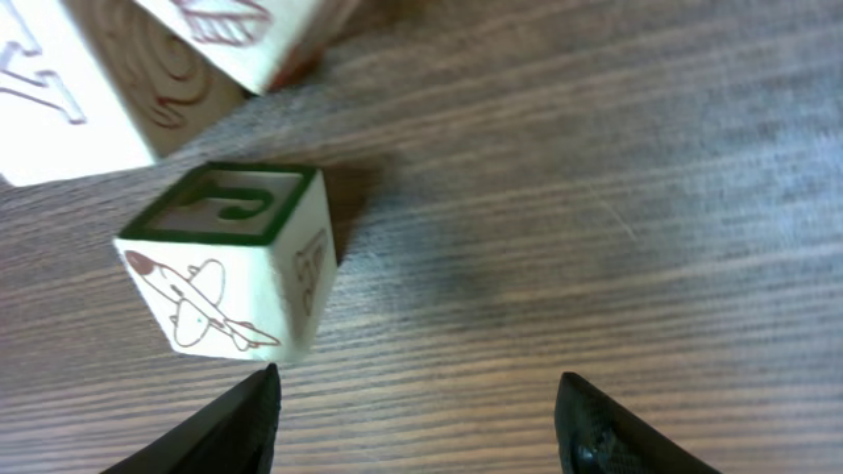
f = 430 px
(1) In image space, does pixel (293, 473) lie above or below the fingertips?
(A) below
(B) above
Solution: A
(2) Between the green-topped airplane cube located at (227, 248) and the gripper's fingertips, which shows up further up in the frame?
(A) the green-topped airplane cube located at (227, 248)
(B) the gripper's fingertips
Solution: A
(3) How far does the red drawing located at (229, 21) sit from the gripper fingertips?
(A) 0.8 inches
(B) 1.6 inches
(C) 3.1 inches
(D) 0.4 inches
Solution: C
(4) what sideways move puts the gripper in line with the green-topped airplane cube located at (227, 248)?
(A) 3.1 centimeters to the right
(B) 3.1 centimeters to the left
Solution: B
